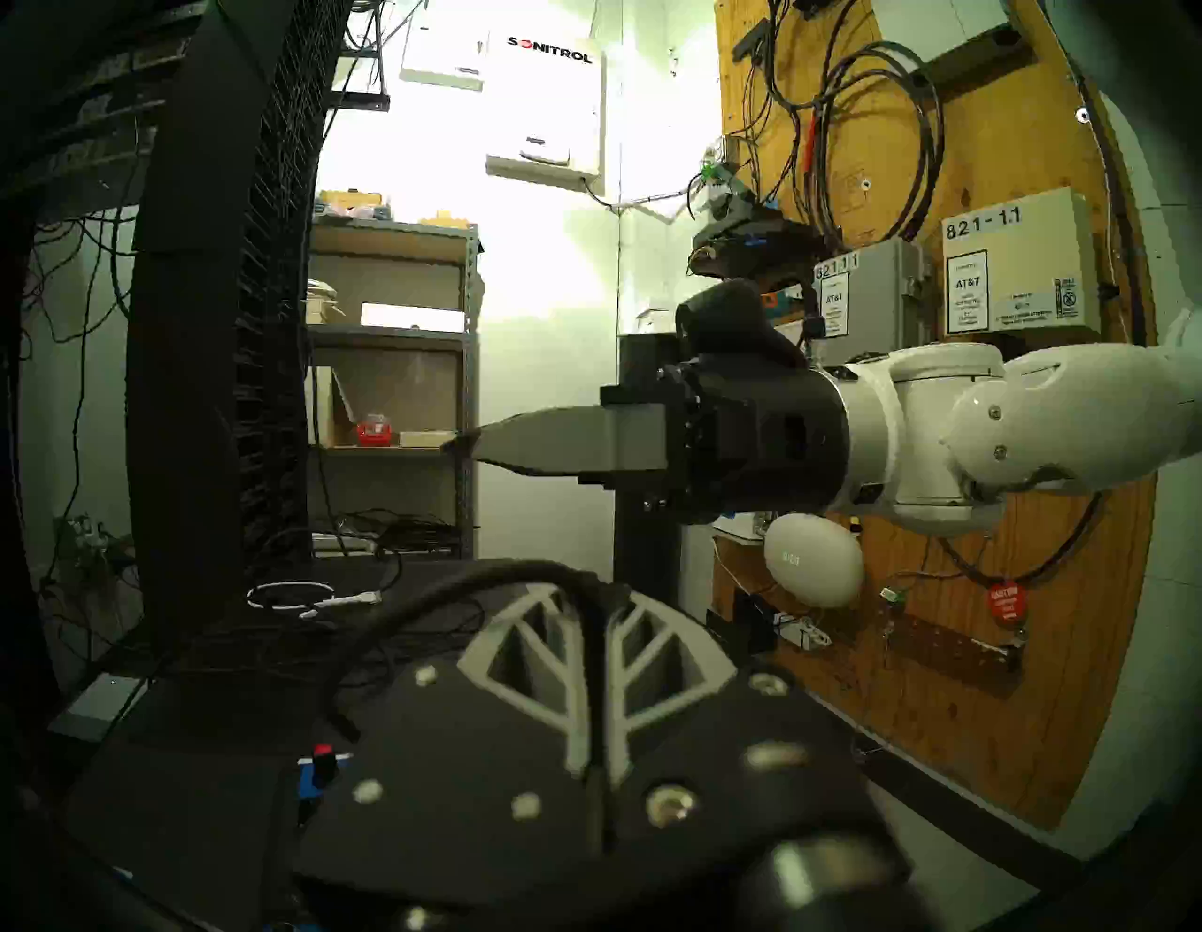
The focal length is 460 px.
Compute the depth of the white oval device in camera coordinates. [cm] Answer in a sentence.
The depth is 102.6 cm.
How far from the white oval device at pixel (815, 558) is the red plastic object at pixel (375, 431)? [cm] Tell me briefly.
~133.4 cm
